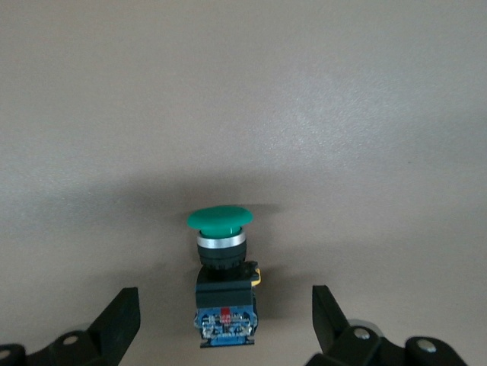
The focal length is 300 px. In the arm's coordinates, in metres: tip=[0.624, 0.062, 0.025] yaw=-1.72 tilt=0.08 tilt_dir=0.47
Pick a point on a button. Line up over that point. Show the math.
Button: at (222, 279)
Spot straight below the gripper: (225, 291)
Error right in the image ≈ -0.003 m
Error up in the image ≈ 0.005 m
Image right, in the arm's axes = (cos(yaw), sin(yaw)) = (cos(-1.72), sin(-1.72)) = (-0.149, -0.989)
Image up, in the arm's axes = (-sin(yaw), cos(yaw)) = (0.989, -0.149)
Move = error right × image right + error up × image up = -0.003 × (-0.149, -0.989) + 0.005 × (0.989, -0.149) = (0.005, 0.002) m
Target = tip + move = (0.624, 0.062) + (0.005, 0.002) = (0.629, 0.064) m
Distance to move = √(0.005² + 0.002²) = 0.005 m
Lined up already (within 0.02 m)? 0.005 < 0.02, so yes
